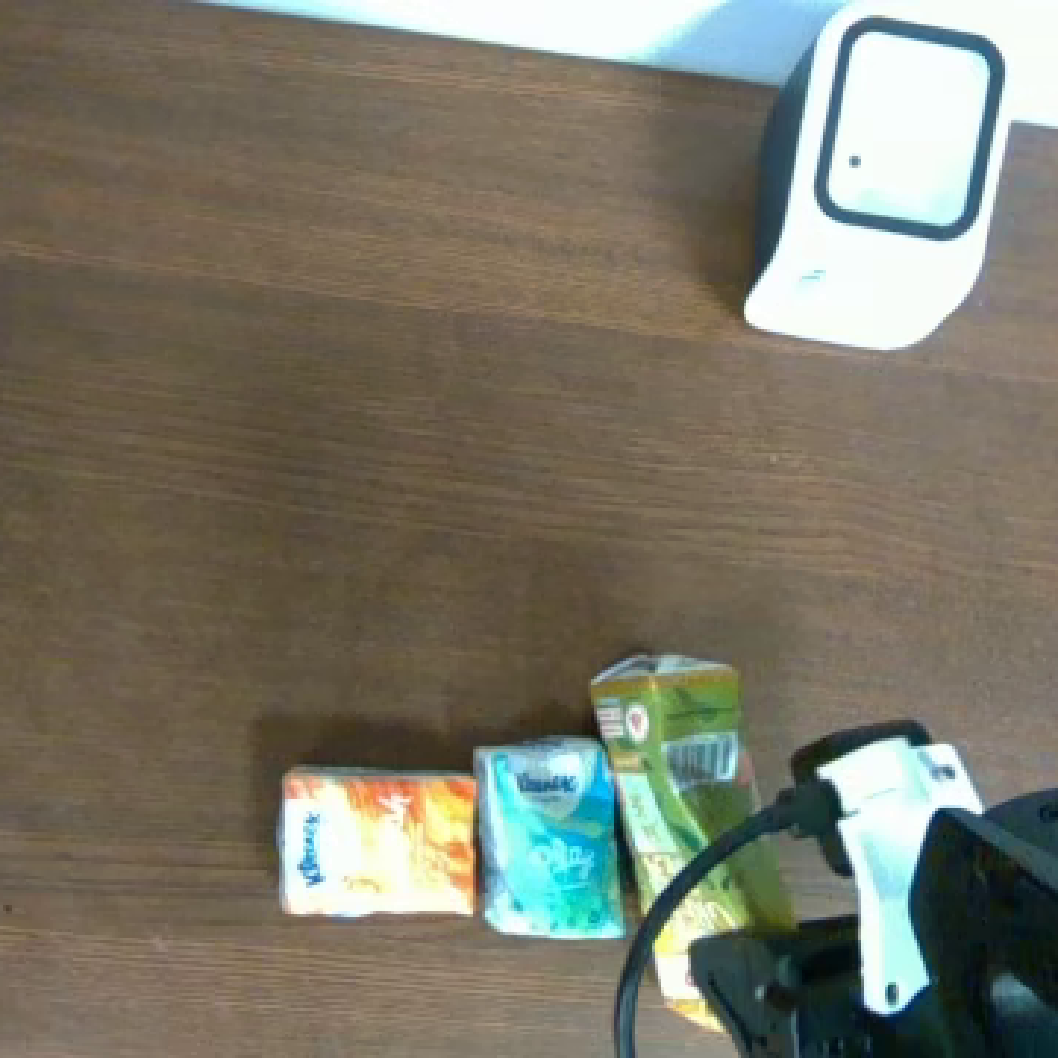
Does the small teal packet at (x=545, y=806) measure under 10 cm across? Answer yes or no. Yes
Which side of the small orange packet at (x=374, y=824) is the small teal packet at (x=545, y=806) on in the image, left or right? Right
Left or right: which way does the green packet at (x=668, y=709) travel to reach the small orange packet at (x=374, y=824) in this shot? Left
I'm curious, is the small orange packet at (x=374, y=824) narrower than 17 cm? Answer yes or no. Yes
